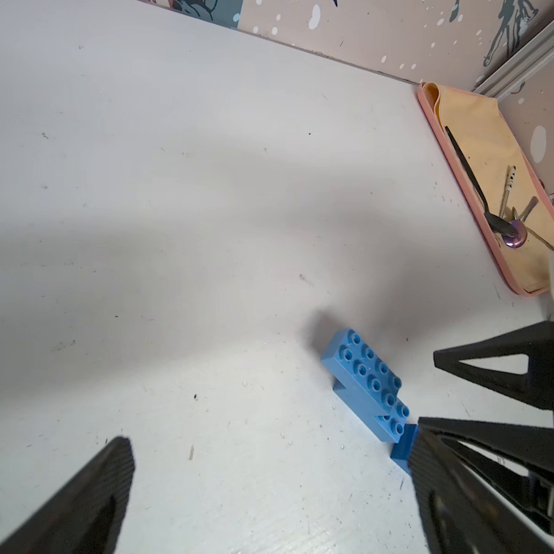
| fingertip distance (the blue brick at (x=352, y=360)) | 159 millimetres. |
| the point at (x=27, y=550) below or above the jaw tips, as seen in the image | Below. |
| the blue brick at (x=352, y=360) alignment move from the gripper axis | Right by 64 millimetres / down by 78 millimetres. |
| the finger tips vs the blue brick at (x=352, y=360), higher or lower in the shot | Lower. |
